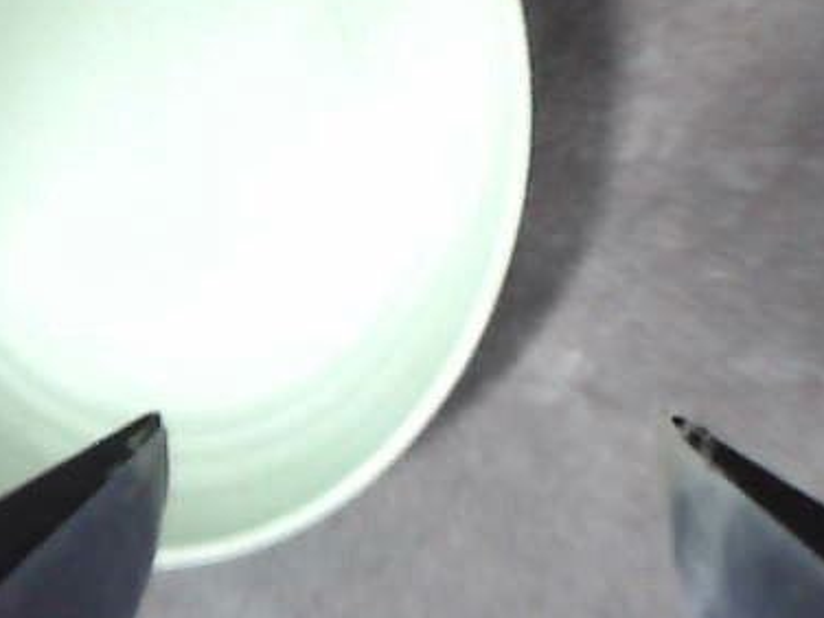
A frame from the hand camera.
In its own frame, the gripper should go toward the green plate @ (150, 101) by 0.069 m to the left and 0.018 m up.
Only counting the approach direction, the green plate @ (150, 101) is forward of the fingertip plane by 0.126 m.
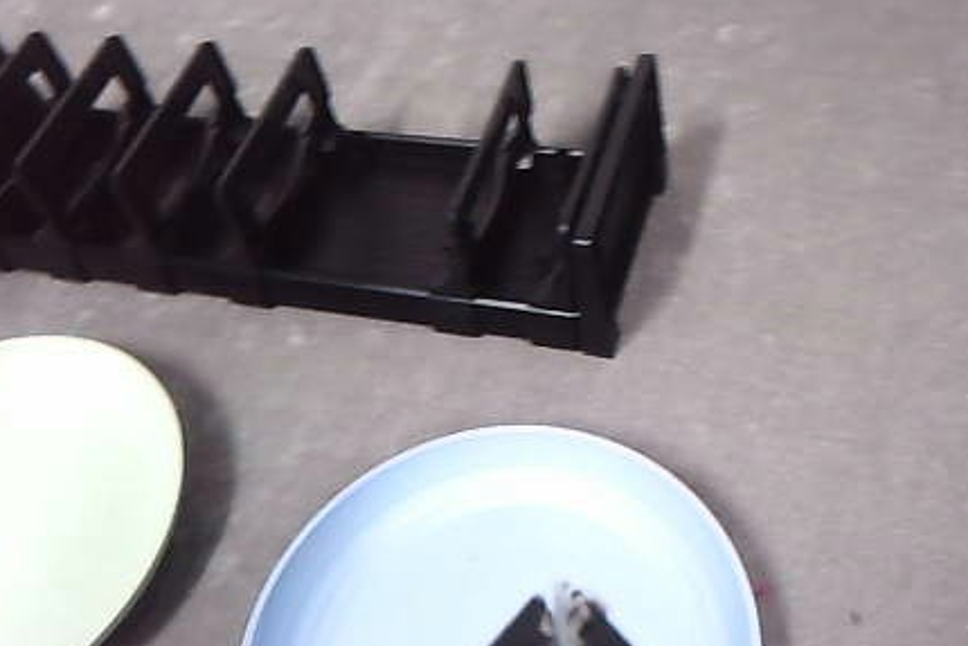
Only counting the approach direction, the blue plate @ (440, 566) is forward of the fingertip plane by 0.266 m.
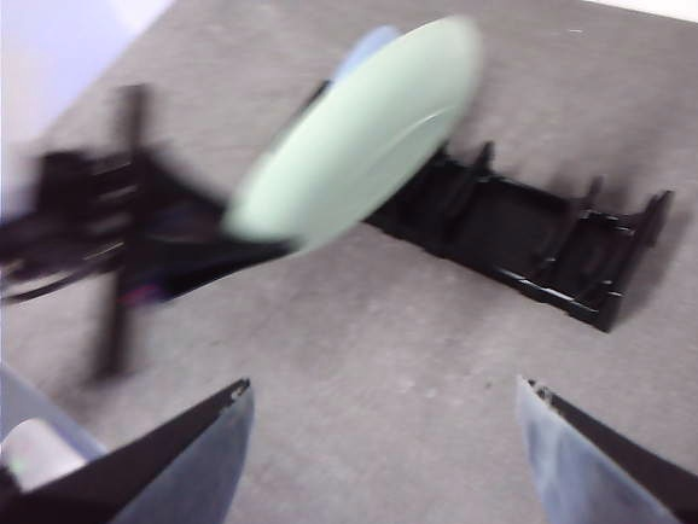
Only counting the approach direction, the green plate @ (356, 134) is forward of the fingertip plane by 0.238 m.
